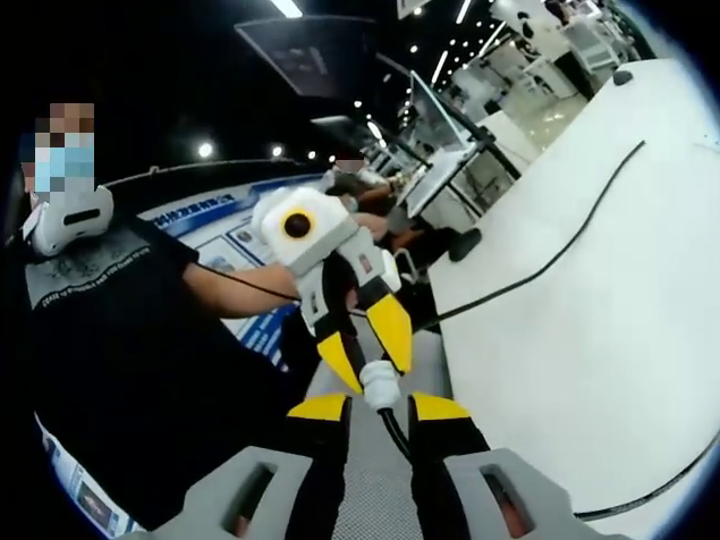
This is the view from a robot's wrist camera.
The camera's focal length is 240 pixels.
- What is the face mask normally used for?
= It covers the nose and mouth to help stop germs or dust spreading.
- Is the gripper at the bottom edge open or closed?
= Open.
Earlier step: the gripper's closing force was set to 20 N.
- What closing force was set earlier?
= 20 N.
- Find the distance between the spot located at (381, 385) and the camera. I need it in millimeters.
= 108
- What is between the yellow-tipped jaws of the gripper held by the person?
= A white ribbed fitting on a black cable.
